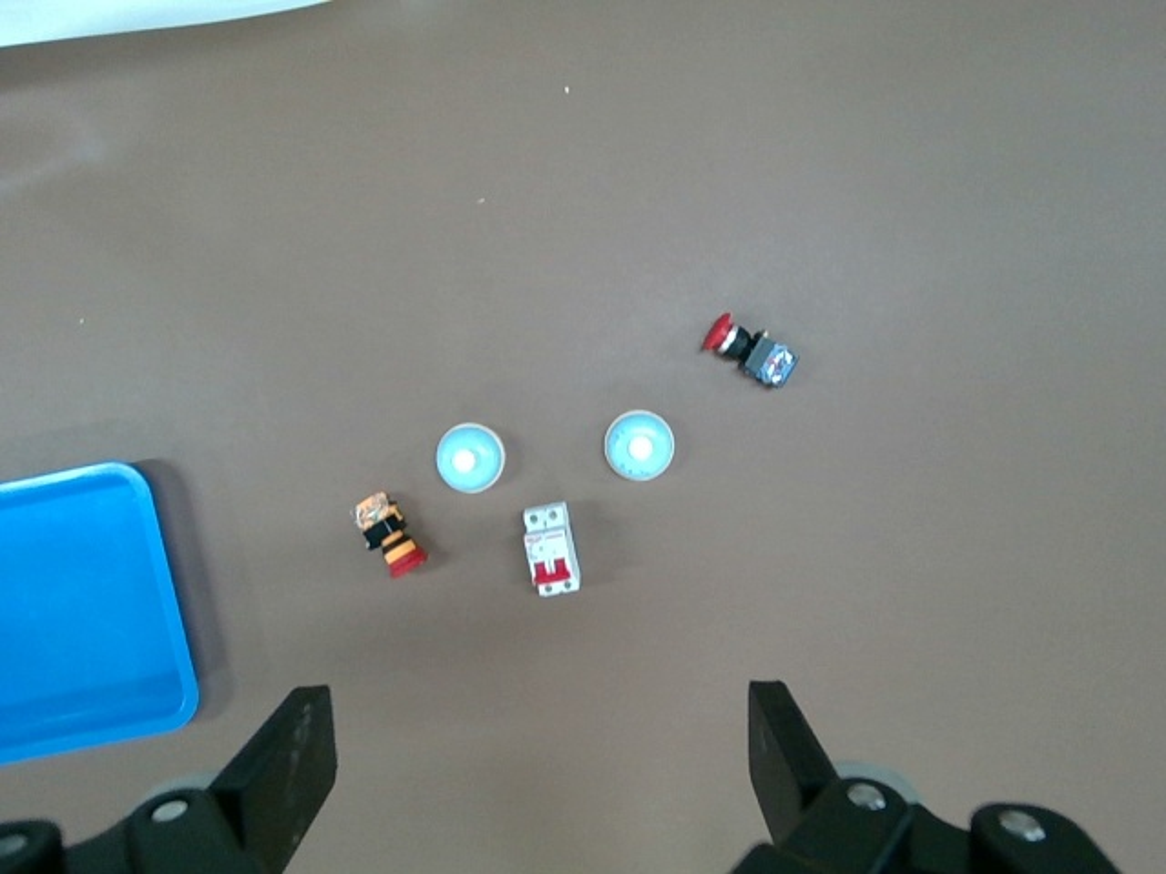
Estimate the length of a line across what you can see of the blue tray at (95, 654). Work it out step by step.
True size ≈ 26.0 cm
Opposite edges: (50, 473), (102, 741)
Apparent size = √((102 - 50)² + (741 - 473)²) = 273 px
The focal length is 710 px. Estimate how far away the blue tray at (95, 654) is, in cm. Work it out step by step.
Depth = focal length × true size / apparent size = 710 × 26.0 / 273 = 67.6 cm
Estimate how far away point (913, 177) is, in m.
0.63
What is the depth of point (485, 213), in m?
0.65
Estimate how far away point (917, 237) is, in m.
0.64
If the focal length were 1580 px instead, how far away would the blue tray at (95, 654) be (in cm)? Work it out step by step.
Depth = focal length × true size / apparent size = 1580 × 26.0 / 273 = 150.5 cm
